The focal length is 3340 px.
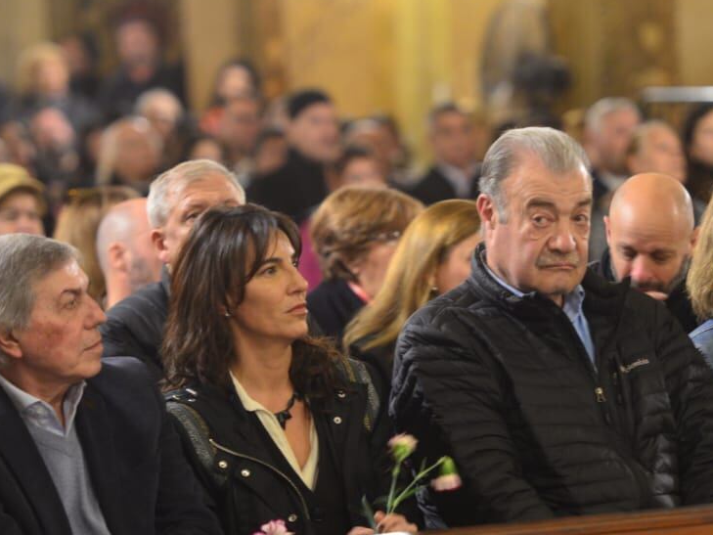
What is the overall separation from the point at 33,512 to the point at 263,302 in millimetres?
824

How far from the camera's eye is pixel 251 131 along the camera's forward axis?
17864 millimetres

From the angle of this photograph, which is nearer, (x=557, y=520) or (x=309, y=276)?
(x=557, y=520)

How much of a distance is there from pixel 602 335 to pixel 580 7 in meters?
13.8

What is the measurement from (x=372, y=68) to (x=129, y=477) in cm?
1551

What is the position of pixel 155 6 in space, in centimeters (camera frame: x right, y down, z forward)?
(-161, -209, 2687)

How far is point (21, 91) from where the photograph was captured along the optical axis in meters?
22.0

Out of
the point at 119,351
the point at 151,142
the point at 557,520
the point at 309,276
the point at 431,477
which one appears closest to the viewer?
the point at 557,520

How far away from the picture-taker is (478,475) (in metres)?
6.48

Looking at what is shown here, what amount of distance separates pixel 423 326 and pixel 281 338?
1.08ft

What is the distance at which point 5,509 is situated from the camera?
629cm

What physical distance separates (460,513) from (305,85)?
15.0 meters

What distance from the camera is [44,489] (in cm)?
635

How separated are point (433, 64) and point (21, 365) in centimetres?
1549

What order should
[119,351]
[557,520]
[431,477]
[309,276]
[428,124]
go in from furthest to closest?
[428,124] > [309,276] > [119,351] > [431,477] > [557,520]

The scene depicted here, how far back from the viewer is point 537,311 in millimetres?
6810

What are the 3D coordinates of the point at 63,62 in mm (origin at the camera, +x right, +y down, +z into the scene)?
(-1796, -1257, 20533)

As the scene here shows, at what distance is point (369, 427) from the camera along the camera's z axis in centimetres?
699

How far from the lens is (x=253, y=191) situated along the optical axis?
1518cm

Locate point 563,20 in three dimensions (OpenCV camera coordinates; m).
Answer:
(1.29, -1.54, 20.72)

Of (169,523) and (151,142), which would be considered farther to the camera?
(151,142)

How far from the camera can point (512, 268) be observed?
6.84m
